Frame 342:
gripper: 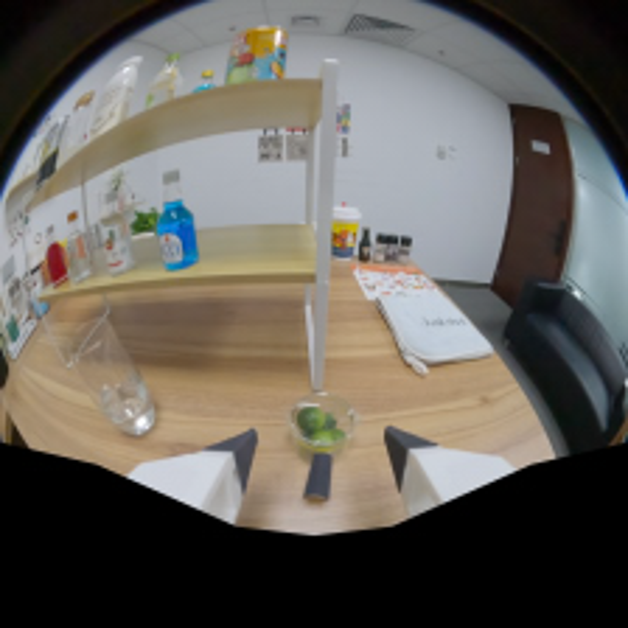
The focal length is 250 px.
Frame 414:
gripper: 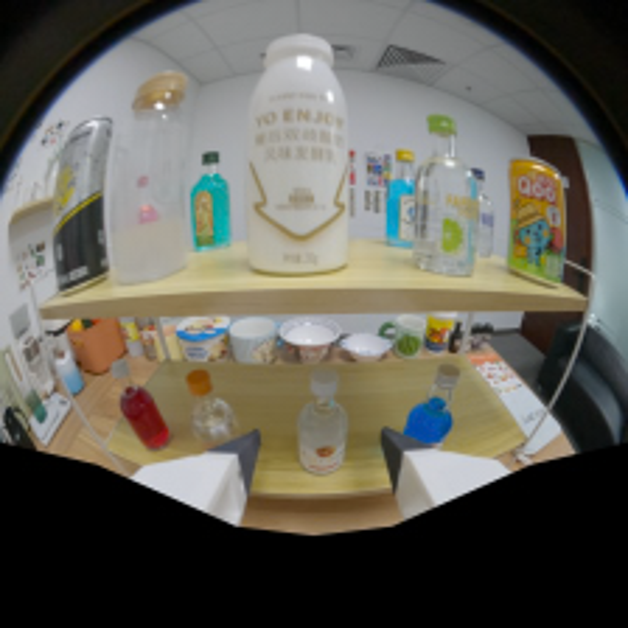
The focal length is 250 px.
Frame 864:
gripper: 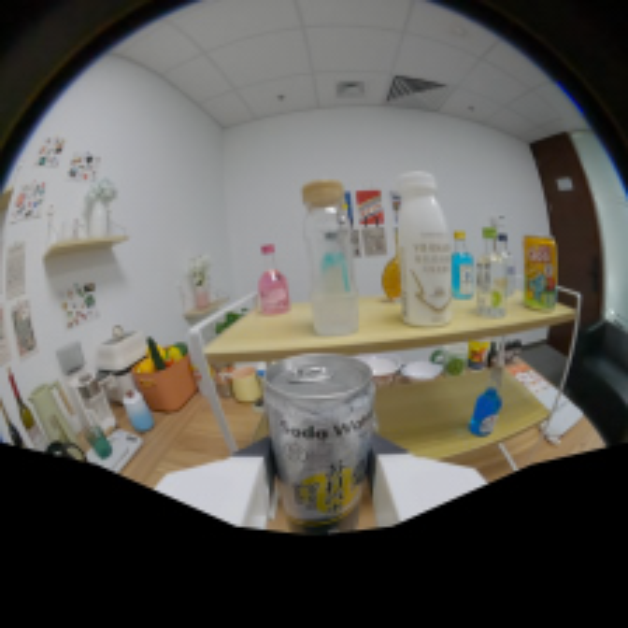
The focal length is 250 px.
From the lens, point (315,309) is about 223 mm away.
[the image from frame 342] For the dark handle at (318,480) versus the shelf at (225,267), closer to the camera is the dark handle.
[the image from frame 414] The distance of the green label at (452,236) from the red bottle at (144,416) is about 262 mm.
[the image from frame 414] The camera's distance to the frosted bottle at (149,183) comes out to 92 mm.
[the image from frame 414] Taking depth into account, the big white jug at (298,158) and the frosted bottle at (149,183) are 80 mm apart.
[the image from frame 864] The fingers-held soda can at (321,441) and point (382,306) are 248 mm apart.
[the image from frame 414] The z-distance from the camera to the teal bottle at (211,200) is 190 mm.
